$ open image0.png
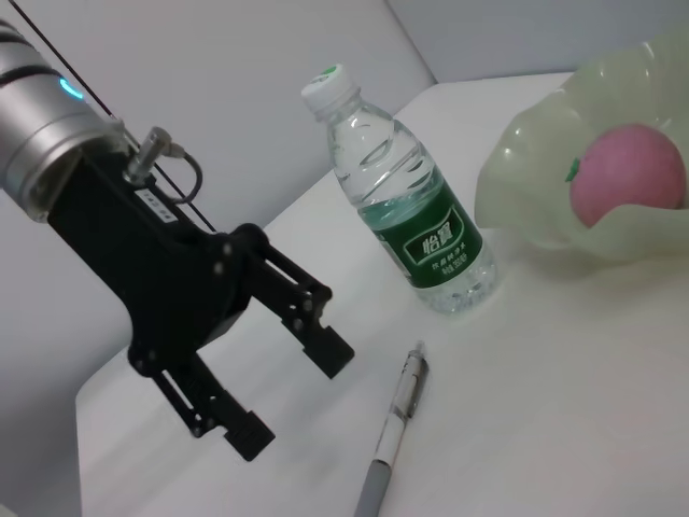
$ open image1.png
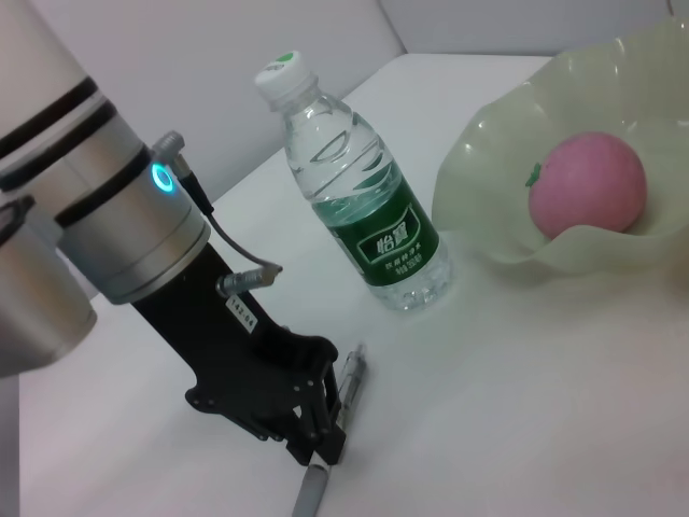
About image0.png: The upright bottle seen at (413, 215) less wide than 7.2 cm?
Yes

